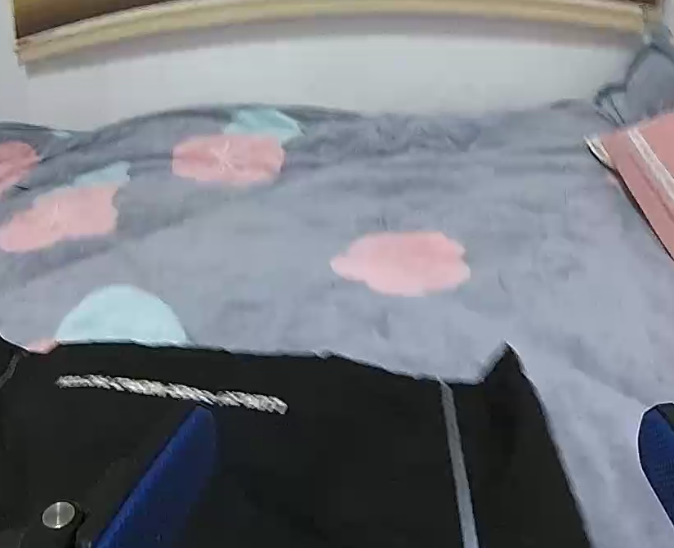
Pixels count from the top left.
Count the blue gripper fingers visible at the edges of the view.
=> Two blue fingers
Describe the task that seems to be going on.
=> The gripper seems to be handling or folding a black piece of fabric, perhaps a garment, on a bed.
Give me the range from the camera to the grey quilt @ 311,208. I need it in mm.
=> From the viewpoint of this photo, the grey quilt @ 311,208 is 716 mm away.
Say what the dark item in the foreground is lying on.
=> It is lying on grey bedding with pink and light blue patterns.
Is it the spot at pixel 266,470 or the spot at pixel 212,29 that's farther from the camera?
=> Of the spot at pixel 266,470 and the spot at pixel 212,29, the more remote from the camera is the spot at pixel 212,29.
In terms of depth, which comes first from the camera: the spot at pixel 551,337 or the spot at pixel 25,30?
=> Between the spot at pixel 25,30 and the spot at pixel 551,337, the nearer to the camera turns out to be the spot at pixel 551,337.
